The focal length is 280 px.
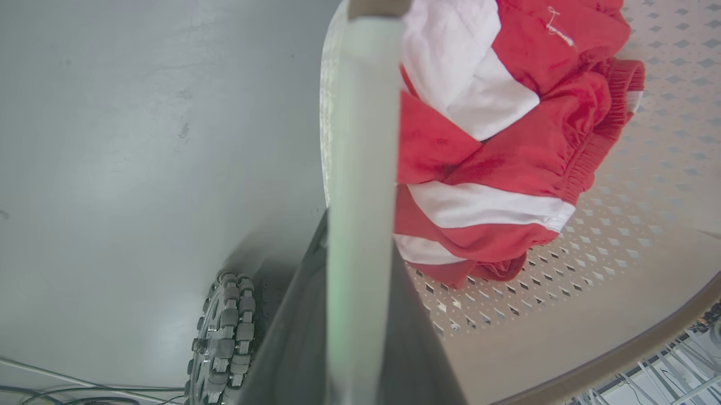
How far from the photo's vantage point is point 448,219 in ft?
0.63

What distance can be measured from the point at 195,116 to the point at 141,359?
0.48m

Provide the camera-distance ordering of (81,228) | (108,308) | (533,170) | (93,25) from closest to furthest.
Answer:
(533,170), (93,25), (81,228), (108,308)

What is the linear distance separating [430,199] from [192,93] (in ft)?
0.89

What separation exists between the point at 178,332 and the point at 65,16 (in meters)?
0.48

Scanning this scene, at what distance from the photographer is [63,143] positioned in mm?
278

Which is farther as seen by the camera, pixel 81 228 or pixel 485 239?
pixel 81 228

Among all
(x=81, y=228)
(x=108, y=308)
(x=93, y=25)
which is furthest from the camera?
(x=108, y=308)

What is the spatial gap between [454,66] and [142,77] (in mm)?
296

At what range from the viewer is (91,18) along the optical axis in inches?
9.25

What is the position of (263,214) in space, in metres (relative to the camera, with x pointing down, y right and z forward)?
(0.030, -0.139, 0.404)

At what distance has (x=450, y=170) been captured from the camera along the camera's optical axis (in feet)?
0.67

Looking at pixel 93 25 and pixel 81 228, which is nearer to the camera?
pixel 93 25

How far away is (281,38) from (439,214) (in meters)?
0.24

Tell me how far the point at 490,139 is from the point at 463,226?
0.07m

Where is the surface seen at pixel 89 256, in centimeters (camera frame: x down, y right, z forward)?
(8.5, -35.9, 35.4)

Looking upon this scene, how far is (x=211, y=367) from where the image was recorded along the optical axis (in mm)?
301

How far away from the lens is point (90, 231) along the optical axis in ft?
1.10

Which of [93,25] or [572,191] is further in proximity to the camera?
[93,25]

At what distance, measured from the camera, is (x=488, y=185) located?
18.4cm

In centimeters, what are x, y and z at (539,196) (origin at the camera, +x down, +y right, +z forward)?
(0.2, 12.3, 18.6)

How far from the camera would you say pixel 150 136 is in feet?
0.99

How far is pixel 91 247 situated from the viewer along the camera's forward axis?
1.143ft
